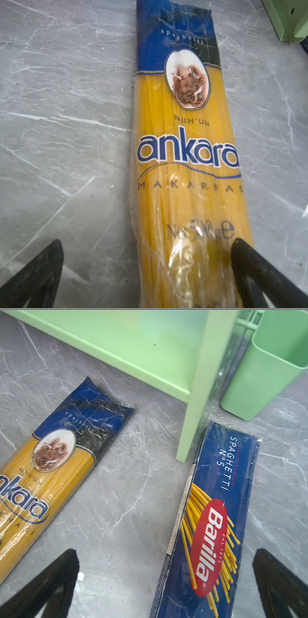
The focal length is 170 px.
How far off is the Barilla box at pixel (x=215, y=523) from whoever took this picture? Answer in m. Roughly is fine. Looks like 0.17 meters.
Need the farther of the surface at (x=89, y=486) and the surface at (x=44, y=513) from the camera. The surface at (x=89, y=486), by depth.
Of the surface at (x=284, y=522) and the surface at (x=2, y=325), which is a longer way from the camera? The surface at (x=2, y=325), by depth.
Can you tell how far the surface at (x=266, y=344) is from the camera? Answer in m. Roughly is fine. 0.22 meters from the camera.
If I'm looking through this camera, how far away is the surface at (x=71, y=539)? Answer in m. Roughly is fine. Looks like 0.21 meters.
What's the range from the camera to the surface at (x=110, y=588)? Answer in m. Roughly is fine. That's 0.19 meters.
